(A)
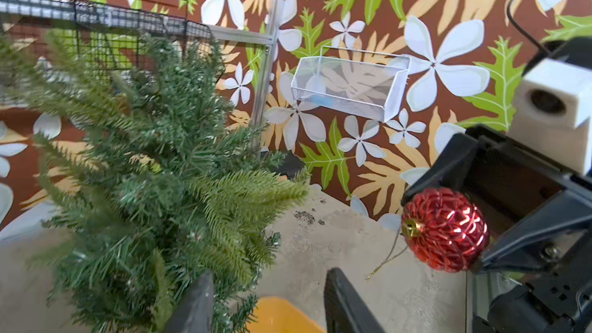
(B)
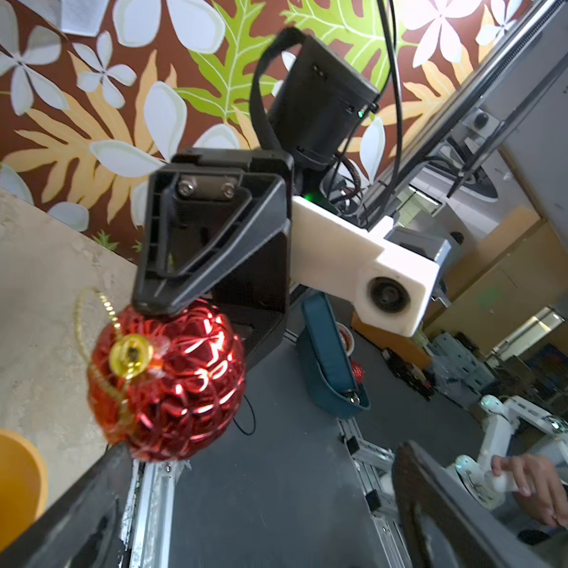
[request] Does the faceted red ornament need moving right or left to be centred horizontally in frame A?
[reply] Left
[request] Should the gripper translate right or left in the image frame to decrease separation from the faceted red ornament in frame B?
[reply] Left
